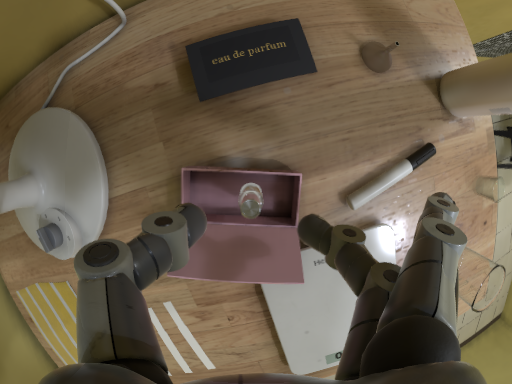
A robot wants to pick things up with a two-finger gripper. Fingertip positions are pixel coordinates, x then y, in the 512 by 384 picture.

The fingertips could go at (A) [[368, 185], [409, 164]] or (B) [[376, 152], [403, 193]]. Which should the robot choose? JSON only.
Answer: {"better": "B", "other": "too_narrow"}

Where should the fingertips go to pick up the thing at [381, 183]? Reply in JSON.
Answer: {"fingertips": [[386, 158], [397, 187]]}

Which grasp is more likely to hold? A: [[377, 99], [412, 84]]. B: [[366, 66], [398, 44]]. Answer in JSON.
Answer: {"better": "B", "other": "misses"}

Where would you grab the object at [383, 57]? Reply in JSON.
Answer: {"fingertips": [[361, 38], [402, 70]]}

